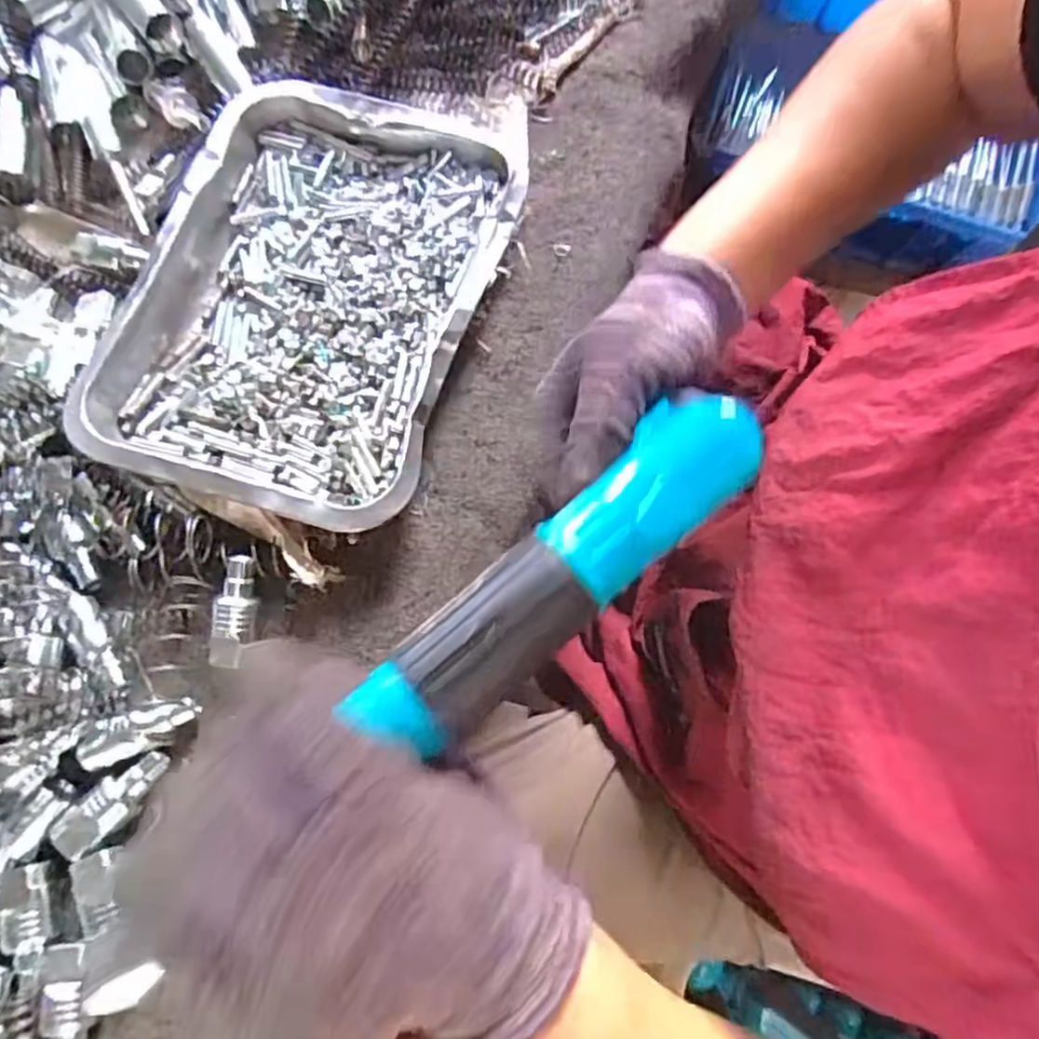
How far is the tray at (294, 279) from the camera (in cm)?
40.1
